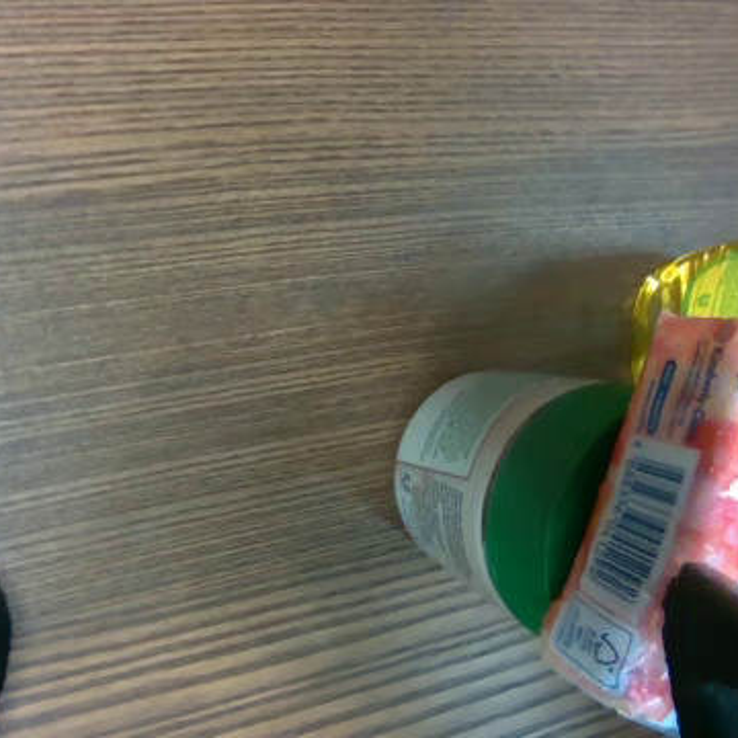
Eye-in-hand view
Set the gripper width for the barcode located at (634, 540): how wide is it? approx. 1.2 centimeters
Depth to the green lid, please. approx. 14.2 centimeters
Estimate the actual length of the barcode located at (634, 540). approx. 3.0 centimeters
